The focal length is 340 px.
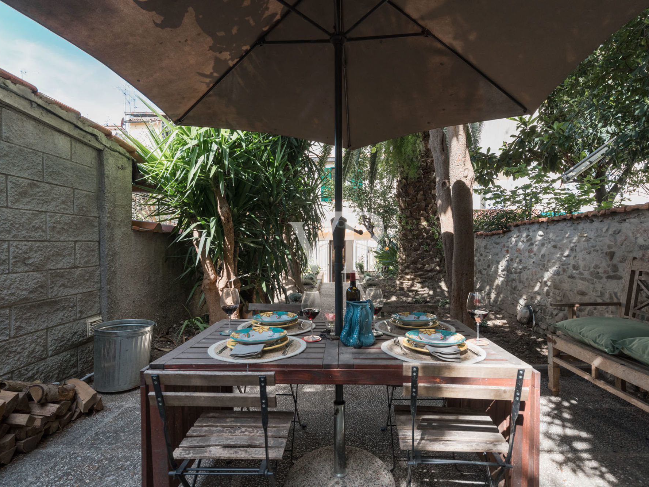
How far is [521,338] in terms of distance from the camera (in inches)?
152

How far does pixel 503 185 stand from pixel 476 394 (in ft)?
43.7

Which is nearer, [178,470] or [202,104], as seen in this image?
[178,470]

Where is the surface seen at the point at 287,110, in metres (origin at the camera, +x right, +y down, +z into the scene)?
(-0.22, -0.79, 2.04)

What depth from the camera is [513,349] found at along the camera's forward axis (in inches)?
137

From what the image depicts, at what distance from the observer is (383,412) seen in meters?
2.37

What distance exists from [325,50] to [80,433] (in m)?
2.65

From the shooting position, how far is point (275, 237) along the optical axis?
3606 millimetres

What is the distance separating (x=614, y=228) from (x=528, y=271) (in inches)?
54.9

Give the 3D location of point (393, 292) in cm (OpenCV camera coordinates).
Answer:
(128, 90, 632)

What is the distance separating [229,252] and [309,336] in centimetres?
175

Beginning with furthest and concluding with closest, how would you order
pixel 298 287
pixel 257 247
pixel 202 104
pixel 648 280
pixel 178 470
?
pixel 298 287 → pixel 257 247 → pixel 648 280 → pixel 202 104 → pixel 178 470

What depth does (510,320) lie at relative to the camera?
4655mm

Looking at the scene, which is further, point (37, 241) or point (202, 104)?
point (37, 241)

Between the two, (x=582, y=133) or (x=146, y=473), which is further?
(x=582, y=133)

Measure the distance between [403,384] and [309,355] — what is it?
0.42m

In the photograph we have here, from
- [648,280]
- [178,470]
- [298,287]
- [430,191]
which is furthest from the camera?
[430,191]

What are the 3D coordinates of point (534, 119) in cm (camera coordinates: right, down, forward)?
(253, -149, 403)

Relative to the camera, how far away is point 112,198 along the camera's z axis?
10.6 ft

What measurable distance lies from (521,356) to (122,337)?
3.56 meters

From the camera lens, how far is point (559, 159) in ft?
13.0

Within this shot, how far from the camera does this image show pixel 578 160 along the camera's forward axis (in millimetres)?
6518

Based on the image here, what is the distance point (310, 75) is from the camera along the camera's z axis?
1.84 m
